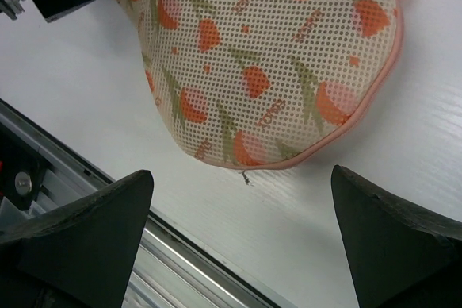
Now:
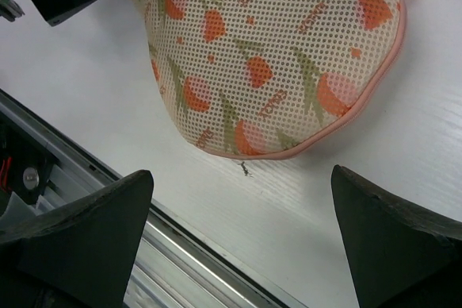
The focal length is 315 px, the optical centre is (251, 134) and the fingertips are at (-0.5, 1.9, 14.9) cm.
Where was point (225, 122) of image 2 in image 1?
[223, 133]
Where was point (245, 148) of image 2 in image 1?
[244, 158]
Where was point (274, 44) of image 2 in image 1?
[271, 52]
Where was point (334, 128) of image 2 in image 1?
[334, 137]
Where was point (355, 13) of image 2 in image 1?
[352, 20]
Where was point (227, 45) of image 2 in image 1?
[222, 55]
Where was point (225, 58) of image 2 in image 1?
[221, 68]
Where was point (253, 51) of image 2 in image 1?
[249, 60]
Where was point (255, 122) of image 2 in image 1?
[254, 133]
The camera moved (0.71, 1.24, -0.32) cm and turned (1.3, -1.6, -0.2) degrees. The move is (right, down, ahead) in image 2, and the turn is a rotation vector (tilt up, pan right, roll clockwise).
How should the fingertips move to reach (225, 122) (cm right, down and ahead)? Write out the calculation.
Same point in image 1: (223, 133)
Lens distortion: small
Corrected for the turn = (223, 133) rotated by (-1.3, 1.6, 0.2) degrees = (232, 140)
Disparity in y = 140 - 122 = 18 px
Pixels from centre = 140 - 134 = 6 px
Depth = (focal length * move down - pixels from centre * move ahead) / disparity = (315 * 1.24 - 6 * (-0.32)) / 18 = (390.6 - (-1.92)) / 18 = 392.52 / 18 = 21.8 cm
Right of the camera = (x - centre x) * depth / focal length = (225 - 251) * 21.8 / 315 = -1.8 cm
Down from the camera = (y - centre y) * depth / focal length = (122 - 134) * 21.8 / 315 = -0.8 cm
From the fingertips = (right, down, depth) - fingertips = (-1.8, -0.8, 21.8) - (-0.5, 1.9, 14.9) = (-1.3, -2.7, 6.9) cm
Is that point where the fingertips would close? no
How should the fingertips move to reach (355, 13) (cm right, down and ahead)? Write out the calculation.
Same point in image 1: (352, 20)
Lens distortion: too large to triangulate
Depth by eye: about 18.4 cm
Right of the camera = (x - centre x) * depth / focal length = (355 - 251) * 18.4 / 315 = 6.1 cm
Down from the camera = (y - centre y) * depth / focal length = (13 - 134) * 18.4 / 315 = -7.1 cm
From the fingertips = (right, down, depth) - fingertips = (6.1, -7.1, 18.4) - (-0.5, 1.9, 14.9) = (6.6, -9.0, 3.5) cm
Is that point where the fingertips would close? no
